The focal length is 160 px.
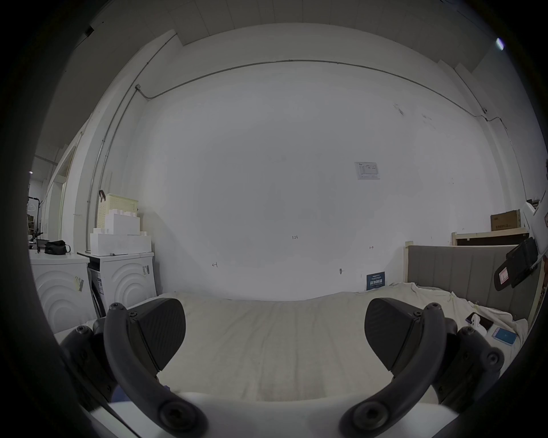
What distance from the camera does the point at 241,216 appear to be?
122.9 centimetres

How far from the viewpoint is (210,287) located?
1.180 meters

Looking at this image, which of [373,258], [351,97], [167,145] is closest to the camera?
[373,258]

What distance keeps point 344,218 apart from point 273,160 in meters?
0.732

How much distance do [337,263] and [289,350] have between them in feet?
2.543

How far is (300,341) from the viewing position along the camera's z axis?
0.546 m

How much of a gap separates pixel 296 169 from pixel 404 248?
1129 millimetres

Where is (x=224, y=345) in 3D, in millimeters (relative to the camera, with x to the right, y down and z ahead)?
(-205, 519, 512)

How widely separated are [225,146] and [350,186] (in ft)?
3.678

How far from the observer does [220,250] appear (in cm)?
121.2

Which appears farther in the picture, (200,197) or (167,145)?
(167,145)

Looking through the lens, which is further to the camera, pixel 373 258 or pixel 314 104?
pixel 314 104

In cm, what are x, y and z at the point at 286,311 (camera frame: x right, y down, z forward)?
(7.5, 55.3, 87.4)

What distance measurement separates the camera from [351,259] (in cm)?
111.6

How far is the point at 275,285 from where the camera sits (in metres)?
1.140

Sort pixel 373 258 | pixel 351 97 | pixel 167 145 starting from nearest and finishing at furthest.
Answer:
1. pixel 373 258
2. pixel 351 97
3. pixel 167 145

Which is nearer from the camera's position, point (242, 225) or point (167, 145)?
point (242, 225)

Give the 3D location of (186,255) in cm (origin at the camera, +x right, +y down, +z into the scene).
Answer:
(-75.5, 31.2, 123.3)

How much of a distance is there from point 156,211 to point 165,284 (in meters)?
0.712

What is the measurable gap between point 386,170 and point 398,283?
967mm

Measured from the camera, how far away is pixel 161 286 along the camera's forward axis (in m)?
1.218

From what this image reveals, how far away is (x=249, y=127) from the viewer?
4.343ft

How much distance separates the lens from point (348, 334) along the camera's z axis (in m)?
0.535
